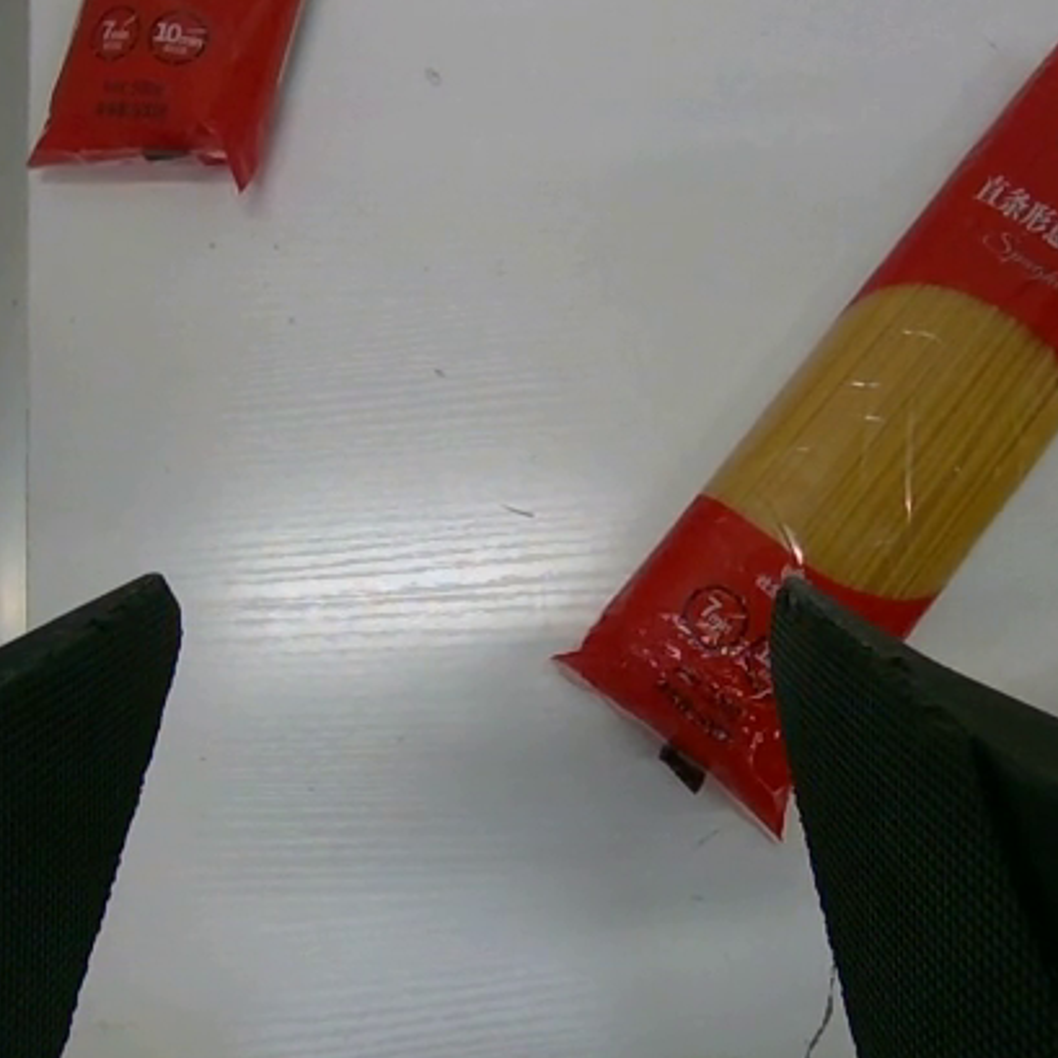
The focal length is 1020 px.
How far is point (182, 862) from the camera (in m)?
0.340
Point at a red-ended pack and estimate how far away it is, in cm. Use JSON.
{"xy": [929, 399], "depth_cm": 33.6}
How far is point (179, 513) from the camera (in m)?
0.358
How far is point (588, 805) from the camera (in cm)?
34.2
